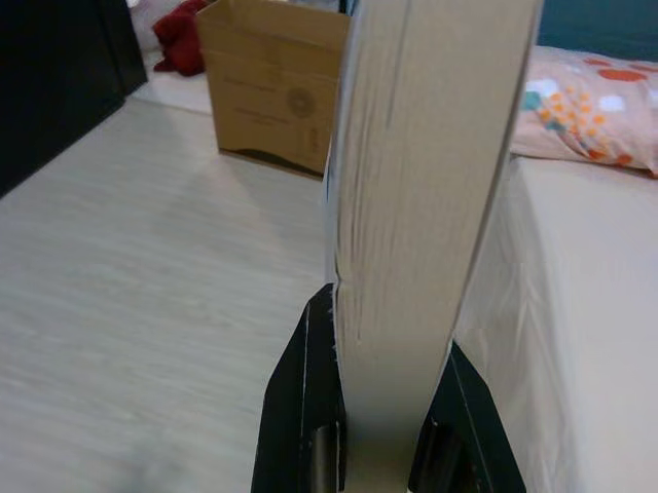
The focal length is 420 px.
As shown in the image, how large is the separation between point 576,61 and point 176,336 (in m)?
0.965

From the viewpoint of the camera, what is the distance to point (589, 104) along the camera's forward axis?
70.0cm

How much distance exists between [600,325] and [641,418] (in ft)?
0.353

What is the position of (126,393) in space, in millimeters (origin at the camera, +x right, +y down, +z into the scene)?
(-397, 303, 797)

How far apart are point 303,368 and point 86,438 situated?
0.883m

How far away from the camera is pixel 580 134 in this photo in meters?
0.701

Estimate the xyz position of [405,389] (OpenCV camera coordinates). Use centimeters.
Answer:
(1.1, 2.3, 6.3)

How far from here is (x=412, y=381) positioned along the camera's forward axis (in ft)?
0.204

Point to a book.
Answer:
[427, 194]

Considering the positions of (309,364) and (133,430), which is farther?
(133,430)

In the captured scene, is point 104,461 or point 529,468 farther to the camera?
point 104,461

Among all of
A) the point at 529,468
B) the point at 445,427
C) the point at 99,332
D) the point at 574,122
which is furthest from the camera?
the point at 99,332

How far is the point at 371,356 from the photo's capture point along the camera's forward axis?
0.061 meters

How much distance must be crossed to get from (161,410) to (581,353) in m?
0.711

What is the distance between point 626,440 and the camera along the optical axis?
37.4cm

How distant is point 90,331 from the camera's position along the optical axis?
872 millimetres

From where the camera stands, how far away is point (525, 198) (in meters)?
0.653

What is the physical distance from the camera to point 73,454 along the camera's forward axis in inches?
28.99
